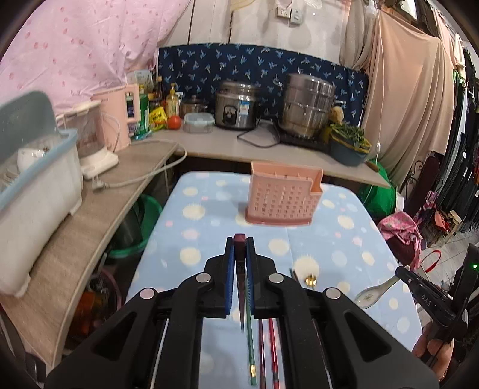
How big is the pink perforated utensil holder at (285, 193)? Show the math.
True size ≈ 15.7 cm
Edge pixels: (281, 225), (288, 165)
Apparent size = √((288 - 281)² + (225 - 165)²) = 60 px
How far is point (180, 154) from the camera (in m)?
0.690
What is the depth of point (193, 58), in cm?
93.2
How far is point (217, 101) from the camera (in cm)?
88.6
